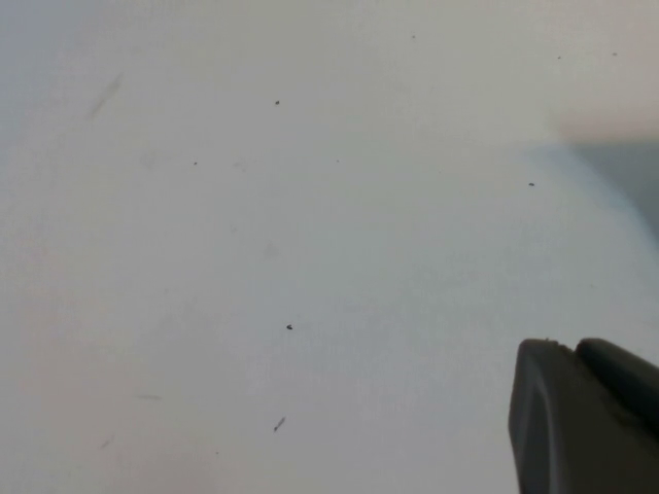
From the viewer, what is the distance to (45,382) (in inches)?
12.35

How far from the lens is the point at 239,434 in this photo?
10.91 inches

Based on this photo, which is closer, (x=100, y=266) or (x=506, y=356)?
(x=506, y=356)

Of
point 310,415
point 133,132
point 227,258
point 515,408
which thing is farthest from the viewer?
point 133,132

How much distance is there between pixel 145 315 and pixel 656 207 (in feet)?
0.937

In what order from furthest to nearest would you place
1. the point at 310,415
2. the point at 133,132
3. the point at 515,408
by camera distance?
1. the point at 133,132
2. the point at 310,415
3. the point at 515,408

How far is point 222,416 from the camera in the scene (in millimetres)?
285

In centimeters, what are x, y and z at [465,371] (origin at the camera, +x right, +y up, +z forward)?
(6.4, -5.3, 28.4)

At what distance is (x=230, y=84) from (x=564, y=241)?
11.54 inches

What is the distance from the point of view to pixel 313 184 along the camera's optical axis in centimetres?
39.9

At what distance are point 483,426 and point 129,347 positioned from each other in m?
0.180

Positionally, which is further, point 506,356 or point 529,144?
point 529,144

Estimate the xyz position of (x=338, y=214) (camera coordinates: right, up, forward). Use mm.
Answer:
(8, 25, 375)

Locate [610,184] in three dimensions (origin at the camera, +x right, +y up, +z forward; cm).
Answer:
(16.5, 4.1, 36.3)

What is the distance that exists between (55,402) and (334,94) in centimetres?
29.1

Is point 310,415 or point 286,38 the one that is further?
point 286,38

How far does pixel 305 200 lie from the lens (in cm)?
38.9

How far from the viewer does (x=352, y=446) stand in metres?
0.266

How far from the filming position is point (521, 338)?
0.294m

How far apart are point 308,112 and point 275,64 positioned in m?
0.082

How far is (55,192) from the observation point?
425mm

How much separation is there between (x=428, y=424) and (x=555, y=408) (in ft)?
0.620

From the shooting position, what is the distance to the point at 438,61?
0.488 meters
